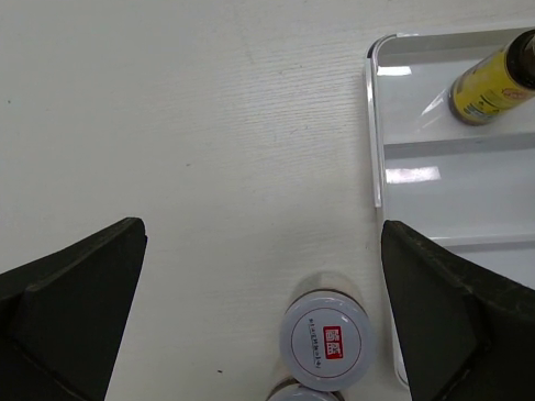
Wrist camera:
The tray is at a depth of 34.8 centimetres.
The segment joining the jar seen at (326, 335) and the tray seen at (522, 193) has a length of 20.4 centimetres.
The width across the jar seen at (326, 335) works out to 5.9 centimetres.
